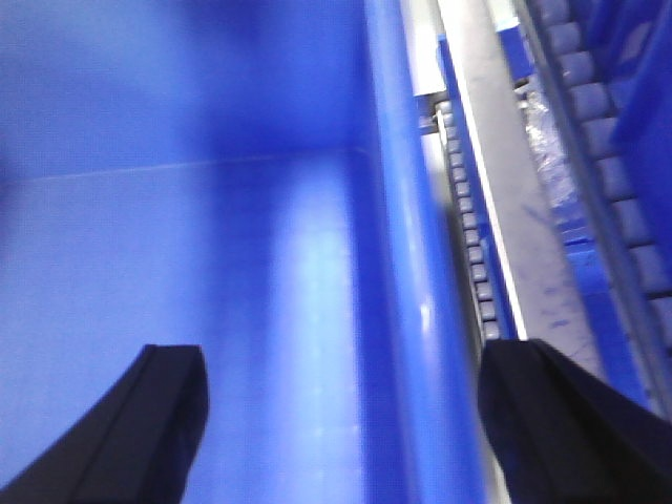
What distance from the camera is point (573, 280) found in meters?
0.29

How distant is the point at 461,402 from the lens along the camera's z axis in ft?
0.50

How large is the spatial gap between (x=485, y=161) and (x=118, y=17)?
23.7 cm

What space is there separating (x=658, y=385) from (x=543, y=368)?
0.868ft

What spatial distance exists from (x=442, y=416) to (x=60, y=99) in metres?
0.30

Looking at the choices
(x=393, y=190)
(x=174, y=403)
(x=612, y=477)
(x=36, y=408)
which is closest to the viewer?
(x=612, y=477)

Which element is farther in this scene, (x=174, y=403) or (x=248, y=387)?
(x=248, y=387)

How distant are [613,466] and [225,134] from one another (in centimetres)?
33.2

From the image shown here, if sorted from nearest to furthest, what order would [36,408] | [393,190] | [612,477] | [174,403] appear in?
[612,477], [174,403], [393,190], [36,408]

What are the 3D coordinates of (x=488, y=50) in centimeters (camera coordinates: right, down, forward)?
(11.6, -14.1, 39.3)

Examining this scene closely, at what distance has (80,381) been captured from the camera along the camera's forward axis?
31.5cm

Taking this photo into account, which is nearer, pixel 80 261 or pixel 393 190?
pixel 393 190

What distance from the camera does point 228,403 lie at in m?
0.31

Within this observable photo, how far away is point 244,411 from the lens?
30.6cm

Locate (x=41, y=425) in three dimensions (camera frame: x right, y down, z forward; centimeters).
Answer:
(-17.1, 11.0, 30.4)

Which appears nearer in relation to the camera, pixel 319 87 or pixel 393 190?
pixel 393 190

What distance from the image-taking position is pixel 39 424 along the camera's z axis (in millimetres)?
305

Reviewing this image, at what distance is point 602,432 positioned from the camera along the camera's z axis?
77mm

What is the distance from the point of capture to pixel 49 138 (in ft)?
1.17

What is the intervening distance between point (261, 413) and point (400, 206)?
0.18 metres

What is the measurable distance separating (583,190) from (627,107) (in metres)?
0.07

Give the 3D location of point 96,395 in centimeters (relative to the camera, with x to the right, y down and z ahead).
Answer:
(-13.9, 9.3, 30.5)

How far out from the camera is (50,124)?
1.136 feet
